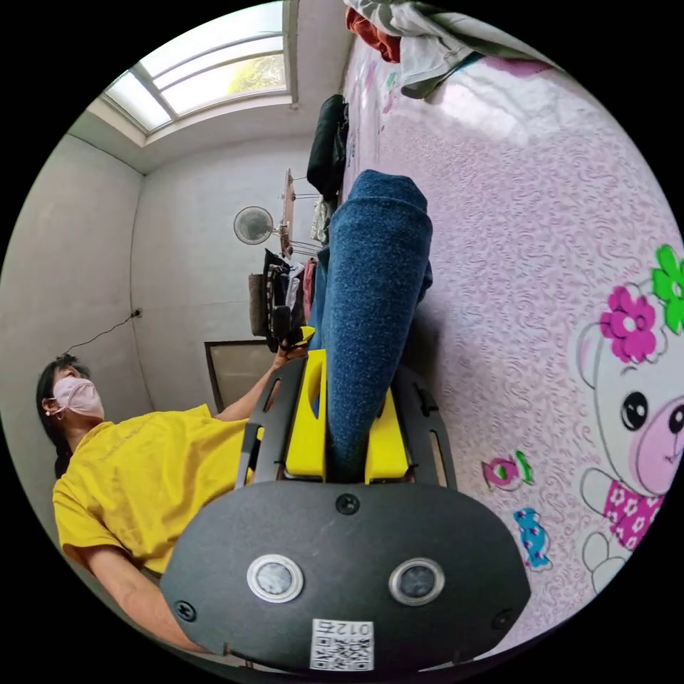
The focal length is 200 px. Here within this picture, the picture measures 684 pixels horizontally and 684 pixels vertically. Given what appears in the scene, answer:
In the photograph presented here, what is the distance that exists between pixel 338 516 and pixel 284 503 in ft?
0.047

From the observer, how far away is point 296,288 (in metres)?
1.226

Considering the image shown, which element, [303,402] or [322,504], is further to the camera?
[303,402]

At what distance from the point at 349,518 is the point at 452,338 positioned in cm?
15.5

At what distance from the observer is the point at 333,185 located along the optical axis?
40.91 inches

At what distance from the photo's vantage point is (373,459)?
0.061 meters

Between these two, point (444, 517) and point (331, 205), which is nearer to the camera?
point (444, 517)

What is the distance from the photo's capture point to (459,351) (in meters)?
0.146

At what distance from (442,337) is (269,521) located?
177 mm

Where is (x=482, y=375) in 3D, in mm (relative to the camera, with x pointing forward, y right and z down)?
(124, 102, 19)

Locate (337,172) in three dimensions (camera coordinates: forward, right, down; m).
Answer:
(0.891, -0.026, -1.032)

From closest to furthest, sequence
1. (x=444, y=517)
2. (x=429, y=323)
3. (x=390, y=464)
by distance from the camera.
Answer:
(x=444, y=517) → (x=390, y=464) → (x=429, y=323)

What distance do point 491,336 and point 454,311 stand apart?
43 mm

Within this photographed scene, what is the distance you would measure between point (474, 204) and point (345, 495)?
0.664ft

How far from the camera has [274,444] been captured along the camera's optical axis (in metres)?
0.064

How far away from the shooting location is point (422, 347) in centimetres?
19.5

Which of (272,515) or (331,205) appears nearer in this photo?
(272,515)

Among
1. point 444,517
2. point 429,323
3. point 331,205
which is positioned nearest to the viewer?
point 444,517

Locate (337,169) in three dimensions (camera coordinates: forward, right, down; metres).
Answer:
(0.863, -0.025, -1.025)

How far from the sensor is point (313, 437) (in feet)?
0.223

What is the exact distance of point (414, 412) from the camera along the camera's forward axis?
0.078m

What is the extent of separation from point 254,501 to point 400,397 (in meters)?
0.068

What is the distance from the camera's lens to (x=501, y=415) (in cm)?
10.5
